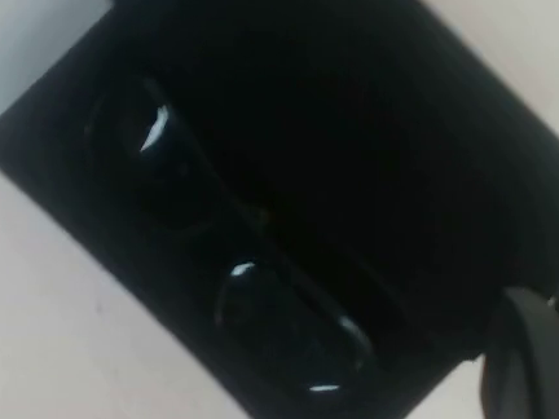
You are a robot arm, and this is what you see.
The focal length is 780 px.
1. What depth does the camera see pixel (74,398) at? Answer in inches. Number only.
11.3
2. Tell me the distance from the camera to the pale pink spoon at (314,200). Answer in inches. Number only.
Not in this picture.
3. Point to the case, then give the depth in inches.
(386,101), 9.7 inches
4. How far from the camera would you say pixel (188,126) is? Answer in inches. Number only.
10.2
